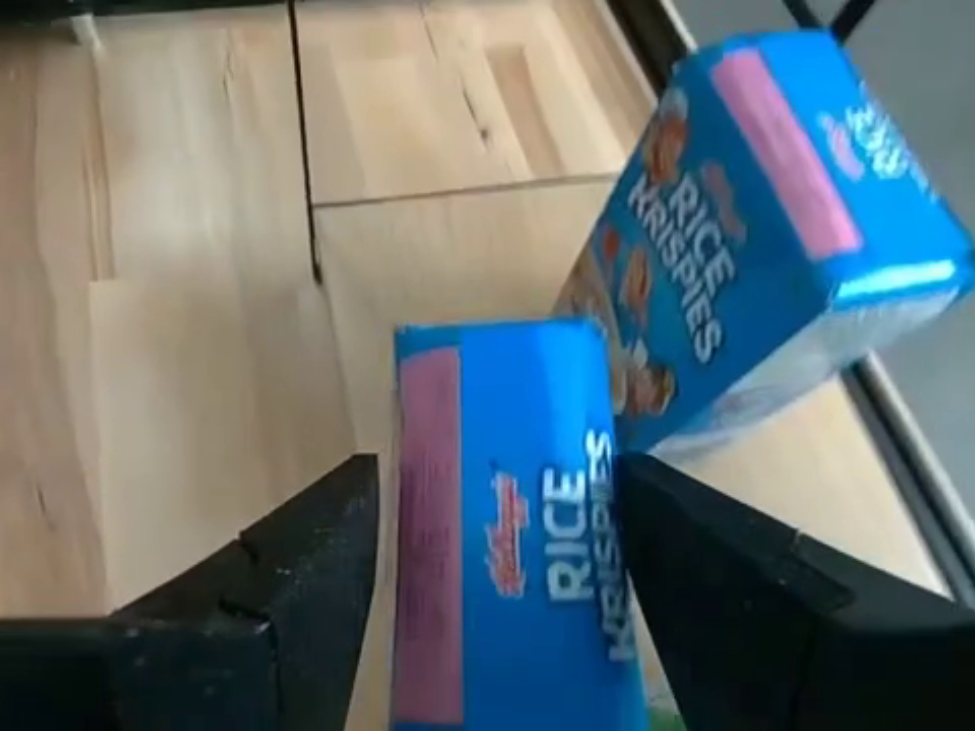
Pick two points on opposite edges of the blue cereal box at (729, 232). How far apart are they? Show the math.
True span ≈ 8.0 cm
Edge pixels: (656, 110), (818, 380)
Span in the image = √((818 − 656)² + (380 − 110)²) = 315 px
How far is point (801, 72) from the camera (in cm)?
14.7
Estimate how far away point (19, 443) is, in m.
0.26
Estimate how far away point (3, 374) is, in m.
0.27
